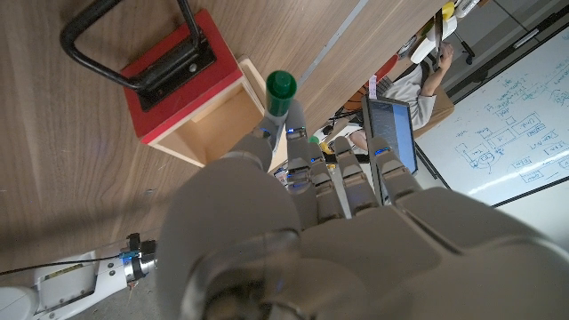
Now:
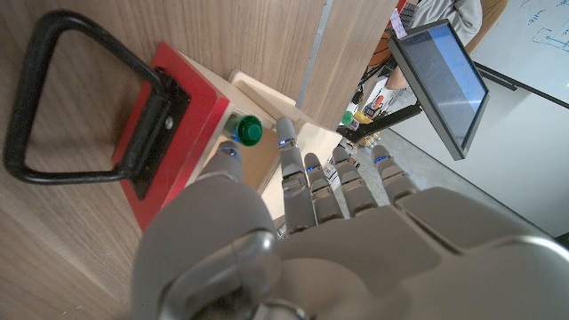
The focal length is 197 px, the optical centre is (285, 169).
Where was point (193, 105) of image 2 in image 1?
[215, 65]
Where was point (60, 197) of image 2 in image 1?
[62, 77]
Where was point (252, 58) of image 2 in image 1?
[261, 54]
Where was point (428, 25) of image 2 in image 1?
[394, 100]
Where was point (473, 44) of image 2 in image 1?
[419, 132]
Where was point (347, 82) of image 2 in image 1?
[323, 110]
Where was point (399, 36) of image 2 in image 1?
[371, 97]
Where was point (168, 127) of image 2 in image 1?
[191, 70]
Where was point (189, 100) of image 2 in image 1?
[214, 61]
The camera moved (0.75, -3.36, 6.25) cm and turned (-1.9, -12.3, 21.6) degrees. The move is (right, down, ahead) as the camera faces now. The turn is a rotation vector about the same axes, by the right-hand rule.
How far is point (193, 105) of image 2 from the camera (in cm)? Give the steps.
Same point in image 1: (215, 65)
Lens distortion: small, but non-square pixels can throw off triangulation
Estimated depth ≈ 13.0 cm
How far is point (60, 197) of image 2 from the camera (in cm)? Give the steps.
Same point in image 1: (62, 77)
Lens distortion: small, but non-square pixels can throw off triangulation
Estimated depth ≈ 17.2 cm
